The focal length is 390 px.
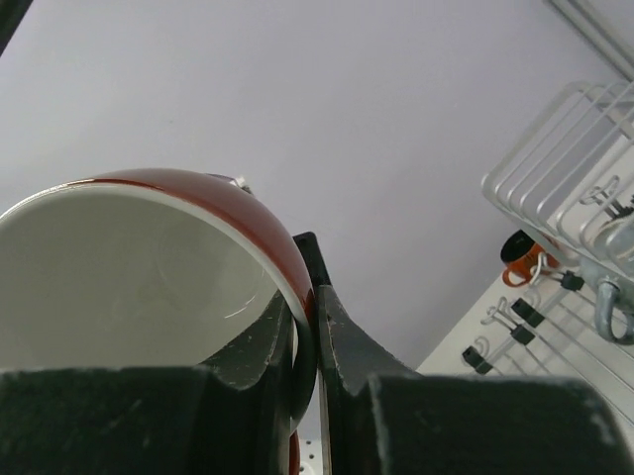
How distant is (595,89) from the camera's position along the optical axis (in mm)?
411

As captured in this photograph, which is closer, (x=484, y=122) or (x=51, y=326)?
(x=51, y=326)

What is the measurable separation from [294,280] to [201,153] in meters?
0.643

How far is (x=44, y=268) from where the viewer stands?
0.141m

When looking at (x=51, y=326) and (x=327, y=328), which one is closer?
(x=327, y=328)

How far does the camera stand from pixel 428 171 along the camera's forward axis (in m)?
0.719

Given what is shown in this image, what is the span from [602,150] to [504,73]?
0.723ft

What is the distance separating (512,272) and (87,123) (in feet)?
2.529

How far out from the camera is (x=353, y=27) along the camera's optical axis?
0.659 metres

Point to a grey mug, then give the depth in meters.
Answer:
(616, 291), 0.361 meters

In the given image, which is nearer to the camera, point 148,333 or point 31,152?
point 148,333

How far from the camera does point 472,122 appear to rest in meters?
0.700

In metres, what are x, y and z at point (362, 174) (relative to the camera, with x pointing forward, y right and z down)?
(0.718, 0.084, -0.122)

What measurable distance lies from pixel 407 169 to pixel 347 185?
115 millimetres

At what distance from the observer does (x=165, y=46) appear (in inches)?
25.97

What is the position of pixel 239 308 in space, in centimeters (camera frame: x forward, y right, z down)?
(18.1, -3.6, 3.1)

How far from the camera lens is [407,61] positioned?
26.55 inches

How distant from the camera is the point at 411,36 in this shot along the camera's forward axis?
2.181 feet
